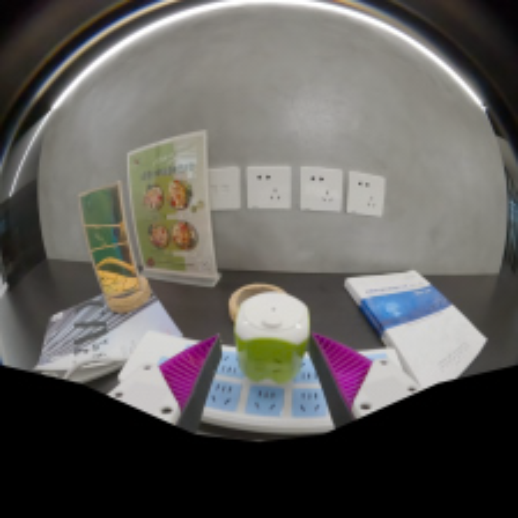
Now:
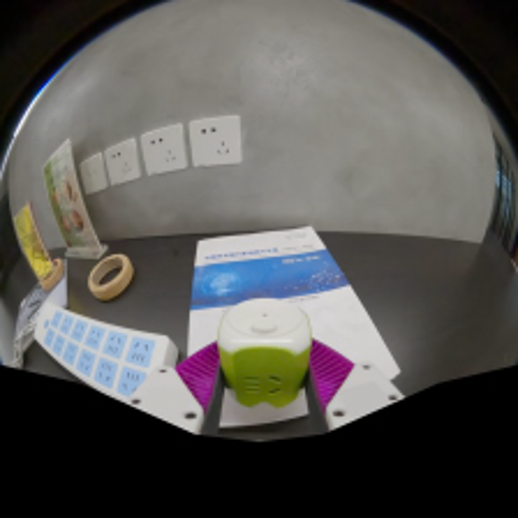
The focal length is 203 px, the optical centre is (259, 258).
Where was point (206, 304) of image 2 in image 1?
[393, 323]
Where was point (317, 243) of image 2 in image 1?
[424, 282]
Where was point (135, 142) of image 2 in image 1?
[290, 171]
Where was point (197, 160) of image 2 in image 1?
[351, 207]
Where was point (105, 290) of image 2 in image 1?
hidden
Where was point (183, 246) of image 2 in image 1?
[327, 283]
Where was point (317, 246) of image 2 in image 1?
[425, 283]
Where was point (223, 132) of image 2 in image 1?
[373, 189]
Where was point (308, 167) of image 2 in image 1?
[417, 225]
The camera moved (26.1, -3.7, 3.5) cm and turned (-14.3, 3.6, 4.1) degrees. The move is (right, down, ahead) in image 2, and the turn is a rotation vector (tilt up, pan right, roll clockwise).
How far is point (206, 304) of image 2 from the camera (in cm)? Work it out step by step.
In image 1: (393, 323)
Lens distortion: too large to triangulate
Depth by eye ≈ 24.3 cm
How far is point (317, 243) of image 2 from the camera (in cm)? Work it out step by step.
In image 1: (424, 282)
Lens distortion: too large to triangulate
Depth by eye ≈ 33.2 cm
